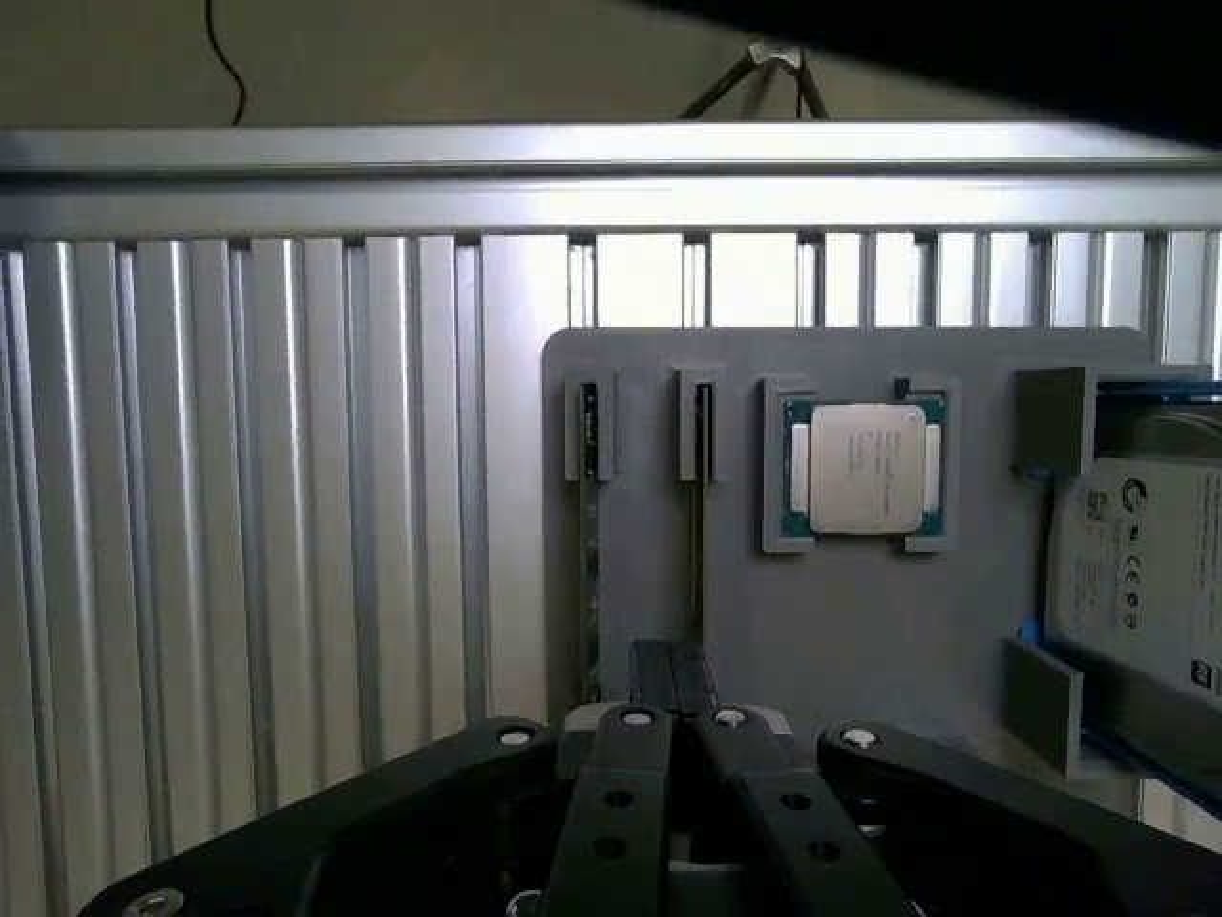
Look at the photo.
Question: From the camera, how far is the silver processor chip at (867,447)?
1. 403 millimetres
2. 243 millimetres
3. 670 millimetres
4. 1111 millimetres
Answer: 2

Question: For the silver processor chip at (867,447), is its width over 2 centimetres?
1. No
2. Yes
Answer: 2

